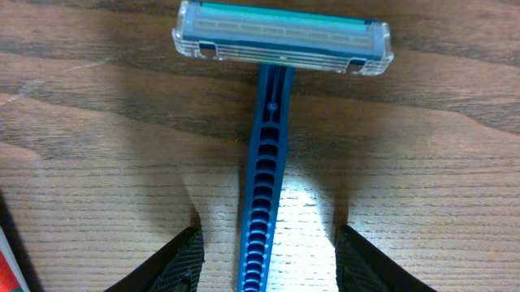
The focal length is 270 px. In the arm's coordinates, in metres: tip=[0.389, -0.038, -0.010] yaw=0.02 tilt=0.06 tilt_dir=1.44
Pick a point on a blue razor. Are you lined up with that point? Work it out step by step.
Blue razor: at (284, 40)
Going straight down, the gripper lands at: (259, 239)
Gap right in the image ≈ 0.004 m
Gap up in the image ≈ 0.067 m
Image right, in the arm's axes = (cos(yaw), sin(yaw)) = (cos(0.02), sin(0.02)) = (1.000, 0.020)
Image up, in the arm's axes = (-sin(yaw), cos(yaw)) = (-0.020, 1.000)
Move = gap right × image right + gap up × image up = 0.004 × (1.000, 0.020) + 0.067 × (-0.020, 1.000) = (0.003, 0.067) m
New position = tip + move = (0.389, -0.038) + (0.003, 0.067) = (0.392, 0.029) m
Length of the move = √(0.003² + 0.067²) = 0.067 m
Lined up (within 0.02 m)? 0.067 ≥ 0.02, so no
